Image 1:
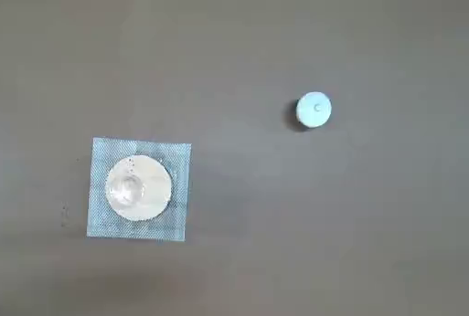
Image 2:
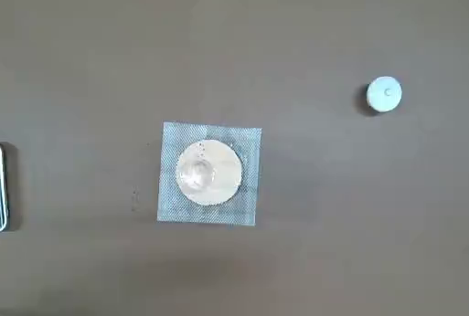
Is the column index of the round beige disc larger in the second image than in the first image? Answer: yes
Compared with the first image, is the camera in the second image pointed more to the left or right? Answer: left
